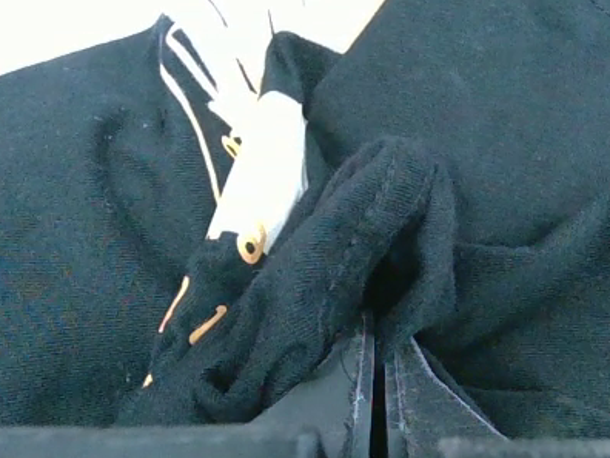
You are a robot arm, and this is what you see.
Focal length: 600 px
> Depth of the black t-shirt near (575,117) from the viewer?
Around 15.9 centimetres
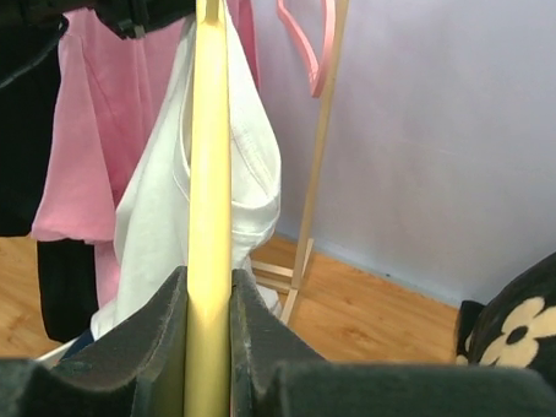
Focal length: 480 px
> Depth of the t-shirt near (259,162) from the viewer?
Around 17.5 centimetres
